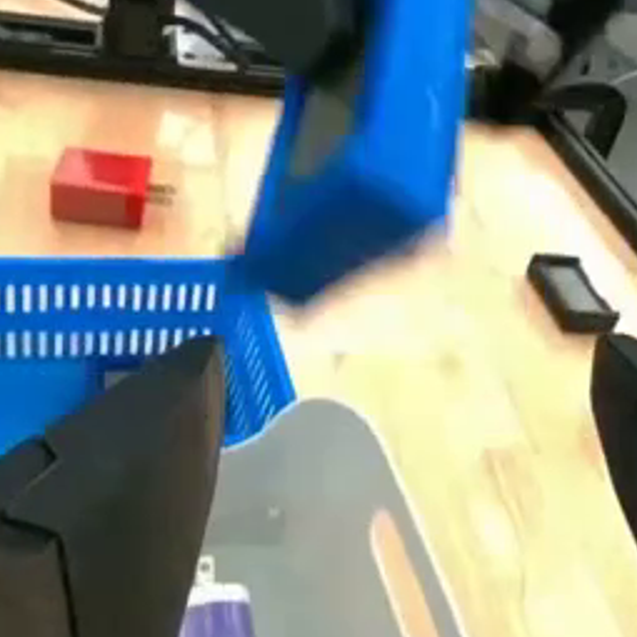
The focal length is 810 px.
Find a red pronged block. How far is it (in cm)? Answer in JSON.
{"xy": [101, 178], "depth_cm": 47.1}
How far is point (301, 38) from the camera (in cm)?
13.1
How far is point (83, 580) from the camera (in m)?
0.06
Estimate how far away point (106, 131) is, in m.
0.57
